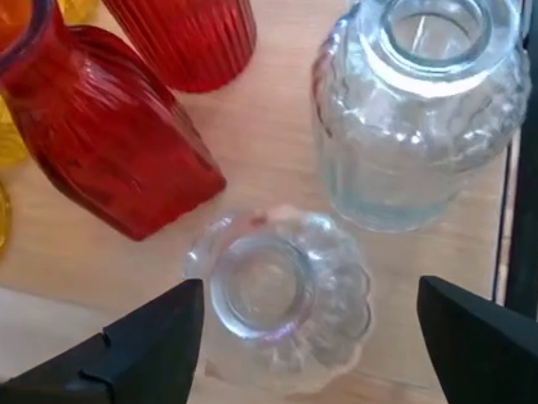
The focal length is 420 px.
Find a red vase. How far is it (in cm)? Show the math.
Location: (117, 148)
Opposite edges: (26, 143), (117, 38)
Size in the image = √((117 - 26)² + (143 - 38)²) = 139 px
Physical size ≈ 4.4 cm
Depth = focal length × physical size / size in the image = 420 × 4.4 / 139 = 13.3 cm
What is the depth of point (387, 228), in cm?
17.7
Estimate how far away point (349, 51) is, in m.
0.11
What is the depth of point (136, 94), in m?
0.13
